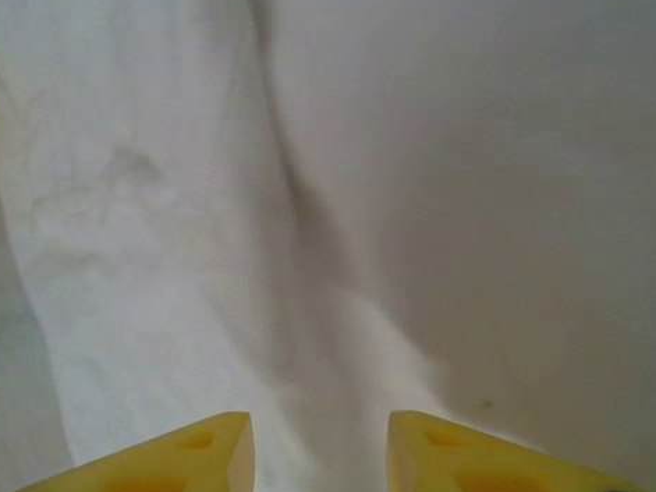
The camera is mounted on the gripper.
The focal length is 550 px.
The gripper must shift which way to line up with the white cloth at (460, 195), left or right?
Right, judging by the image.

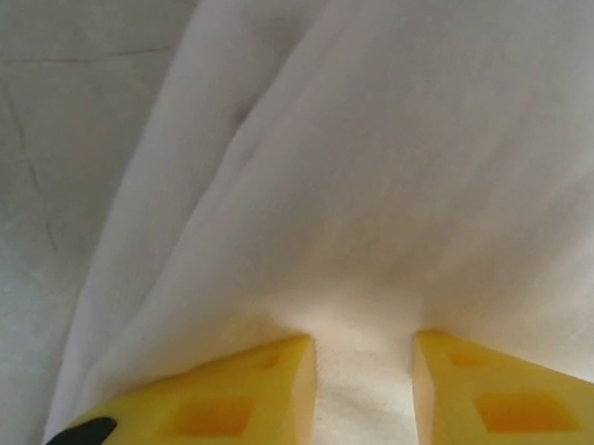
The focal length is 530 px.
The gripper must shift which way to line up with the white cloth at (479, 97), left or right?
Right, judging by the image.

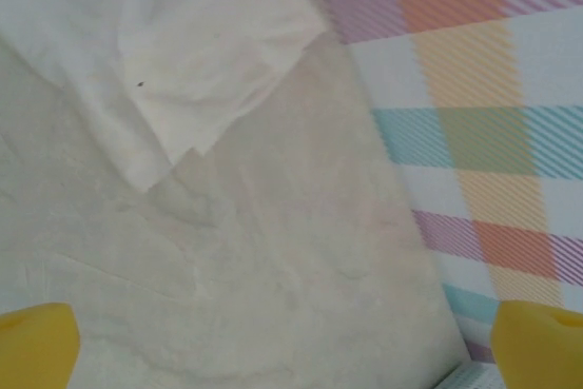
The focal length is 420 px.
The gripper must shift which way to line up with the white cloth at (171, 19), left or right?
Left, judging by the image.

